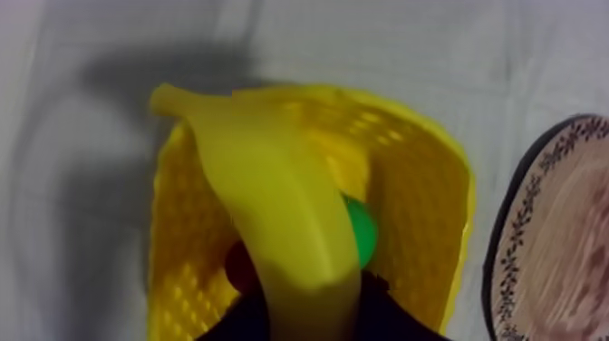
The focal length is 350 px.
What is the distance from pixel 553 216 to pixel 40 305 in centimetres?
59.7

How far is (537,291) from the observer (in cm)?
31.6

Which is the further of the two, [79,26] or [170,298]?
[79,26]

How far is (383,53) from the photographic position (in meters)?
0.30

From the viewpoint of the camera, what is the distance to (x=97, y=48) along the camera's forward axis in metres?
0.29

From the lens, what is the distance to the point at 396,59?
0.30 meters

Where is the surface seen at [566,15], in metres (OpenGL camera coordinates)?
(0.325, 0.195, -0.309)

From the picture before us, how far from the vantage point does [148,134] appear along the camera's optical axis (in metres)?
0.30

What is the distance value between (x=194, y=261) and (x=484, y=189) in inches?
10.74

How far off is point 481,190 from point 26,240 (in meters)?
0.49

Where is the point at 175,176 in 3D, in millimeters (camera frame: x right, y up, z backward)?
(-82, -2, -213)

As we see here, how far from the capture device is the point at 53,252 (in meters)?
0.30

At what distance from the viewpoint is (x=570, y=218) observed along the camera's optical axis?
1.033ft

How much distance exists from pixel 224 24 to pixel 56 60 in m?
0.19

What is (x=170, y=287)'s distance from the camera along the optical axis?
0.760 ft

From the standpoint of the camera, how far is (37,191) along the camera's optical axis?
0.974 ft

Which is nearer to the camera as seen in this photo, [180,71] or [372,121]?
[372,121]

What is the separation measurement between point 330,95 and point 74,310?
0.35 meters

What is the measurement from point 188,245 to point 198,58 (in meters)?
0.17

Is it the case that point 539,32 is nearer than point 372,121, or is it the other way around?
point 372,121

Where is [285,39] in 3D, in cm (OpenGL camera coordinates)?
(-1.6, 12.1, -29.9)
